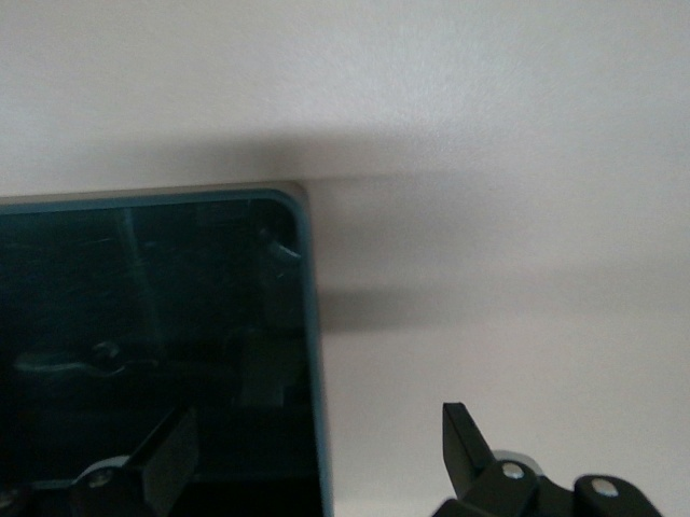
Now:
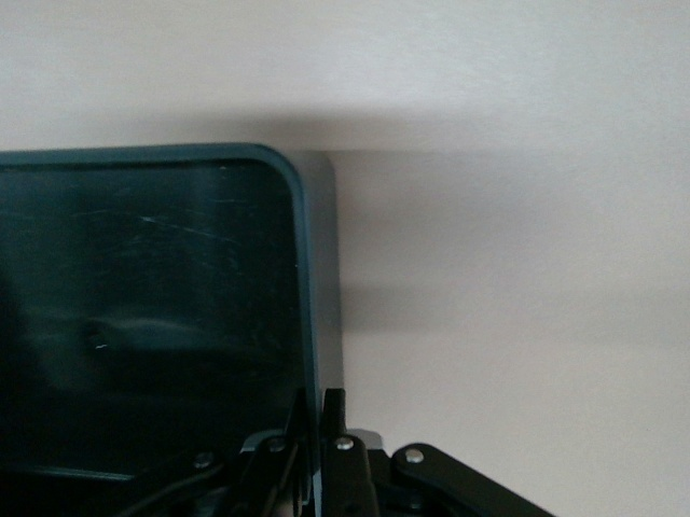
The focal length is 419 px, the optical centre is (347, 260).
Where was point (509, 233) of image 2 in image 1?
[443, 246]
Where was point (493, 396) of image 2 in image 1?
[448, 393]
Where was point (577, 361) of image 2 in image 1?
[517, 354]
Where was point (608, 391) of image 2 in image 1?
[548, 378]
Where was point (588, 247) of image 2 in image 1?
[512, 252]
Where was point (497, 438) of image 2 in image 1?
hidden
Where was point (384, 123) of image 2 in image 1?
[323, 160]
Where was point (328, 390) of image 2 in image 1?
on the gripper
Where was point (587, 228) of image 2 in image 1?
[509, 236]
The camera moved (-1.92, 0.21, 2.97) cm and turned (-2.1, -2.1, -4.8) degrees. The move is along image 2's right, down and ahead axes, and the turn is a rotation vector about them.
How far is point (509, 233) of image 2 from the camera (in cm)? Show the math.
Same point in image 1: (443, 246)
Lens distortion: small
Corrected for the turn = (443, 246) rotated by (2.1, 2.1, 4.8) degrees = (461, 239)
Shift in x = 461 - 509 = -48 px
Pixels from centre = 461 - 347 = 114 px
Depth = (focal length · move right - pixels from centre · move ahead) / shift = (419 · (-1.92) - 114 · 2.97) / (-48) = (-804.48 - 338.58) / (-48) = -1143.06 / (-48) = 23.8 cm
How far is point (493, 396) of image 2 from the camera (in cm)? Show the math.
Same point in image 1: (448, 393)
Lens distortion: small
Corrected for the turn = (448, 393) rotated by (2.1, 2.1, 4.8) degrees = (452, 386)
Shift in x = 452 - 493 = -41 px
Pixels from centre = 452 - 347 = 105 px
Depth = (focal length · move right - pixels from centre · move ahead) / shift = (419 · (-1.92) - 105 · 2.97) / (-41) = (-804.48 - 311.85) / (-41) = -1116.33 / (-41) = 27.2 cm
